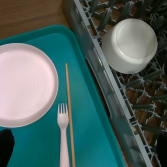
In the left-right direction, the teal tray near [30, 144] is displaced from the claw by one hundred twenty-one millimetres left.
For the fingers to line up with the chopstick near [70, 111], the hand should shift thirty-five millimetres left.
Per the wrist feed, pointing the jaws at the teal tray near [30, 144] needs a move down.
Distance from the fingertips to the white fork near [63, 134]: two hundred fifty-two millimetres.
